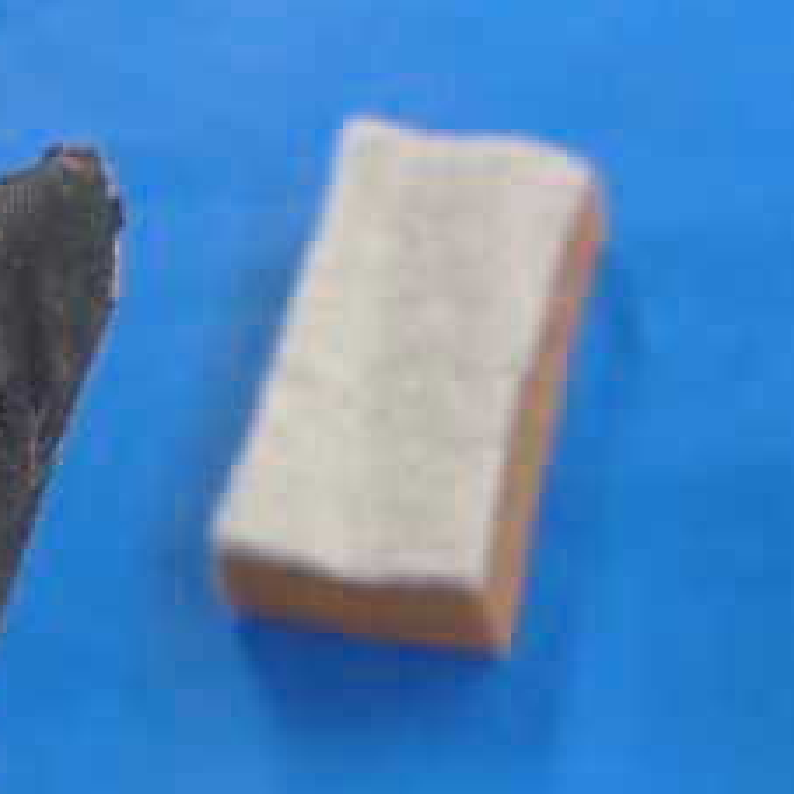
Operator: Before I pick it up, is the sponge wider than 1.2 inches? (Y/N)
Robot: Y
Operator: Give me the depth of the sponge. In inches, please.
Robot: Around 17.7 inches
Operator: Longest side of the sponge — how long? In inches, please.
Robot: Around 4.3 inches
